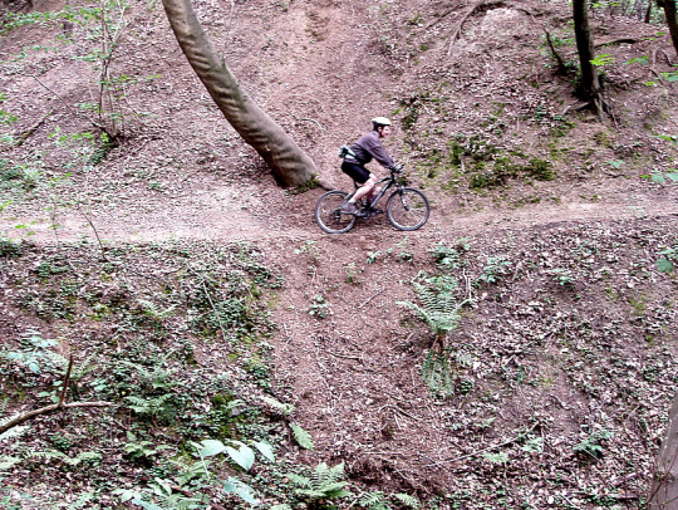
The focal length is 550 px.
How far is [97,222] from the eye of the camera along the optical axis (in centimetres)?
1044

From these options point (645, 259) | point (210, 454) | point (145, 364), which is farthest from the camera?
point (645, 259)

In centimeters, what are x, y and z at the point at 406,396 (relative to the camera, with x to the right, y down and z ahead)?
(94, 198, 774)

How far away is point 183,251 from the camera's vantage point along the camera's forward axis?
29.7 feet

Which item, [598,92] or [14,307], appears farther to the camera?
[598,92]

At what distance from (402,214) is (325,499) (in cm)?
589

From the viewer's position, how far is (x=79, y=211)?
10.3 metres

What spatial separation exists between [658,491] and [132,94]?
48.1 feet

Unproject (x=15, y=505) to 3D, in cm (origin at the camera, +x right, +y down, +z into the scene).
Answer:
(-247, 192, 421)

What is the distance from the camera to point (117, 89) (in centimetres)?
1461

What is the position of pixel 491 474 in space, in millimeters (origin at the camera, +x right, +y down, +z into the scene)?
(1858, 2669, 6763)

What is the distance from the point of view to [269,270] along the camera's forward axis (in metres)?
9.11

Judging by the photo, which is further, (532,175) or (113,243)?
(532,175)

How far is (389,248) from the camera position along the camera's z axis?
32.0 feet

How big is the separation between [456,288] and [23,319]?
635 centimetres

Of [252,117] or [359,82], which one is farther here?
[359,82]

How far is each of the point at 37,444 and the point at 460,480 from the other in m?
4.83

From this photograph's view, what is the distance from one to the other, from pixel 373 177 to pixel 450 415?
15.6 feet

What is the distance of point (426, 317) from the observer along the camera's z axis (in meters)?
7.93

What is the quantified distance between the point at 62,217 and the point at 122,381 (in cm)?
495

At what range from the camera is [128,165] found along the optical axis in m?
12.7

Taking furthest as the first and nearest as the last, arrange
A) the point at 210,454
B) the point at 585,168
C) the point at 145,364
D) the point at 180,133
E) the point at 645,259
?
the point at 180,133 → the point at 585,168 → the point at 645,259 → the point at 145,364 → the point at 210,454

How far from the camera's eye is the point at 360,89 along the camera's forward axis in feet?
47.4
